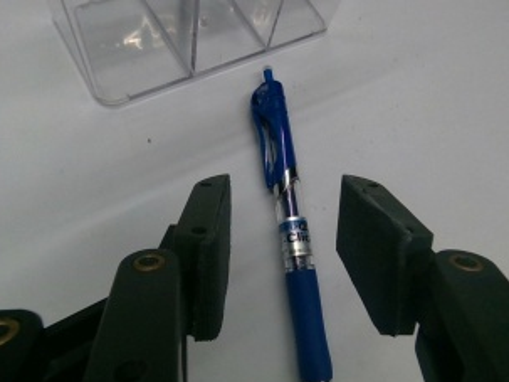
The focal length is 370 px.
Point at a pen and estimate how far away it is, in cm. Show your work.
Position in the image: (269, 108)
Edge pixels: (281, 238), (308, 233)
Apparent size = √((308 − 281)² + (238 − 233)²) = 27 px
Physical size ≈ 1.1 cm
Distance from the camera = focal length × physical size / apparent size = 370 × 1.1 / 27 = 15.1 cm
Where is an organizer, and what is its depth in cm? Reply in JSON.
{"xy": [145, 44], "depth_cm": 16.7}
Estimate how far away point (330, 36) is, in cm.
19.5
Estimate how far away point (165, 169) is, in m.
0.149
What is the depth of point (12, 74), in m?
0.151
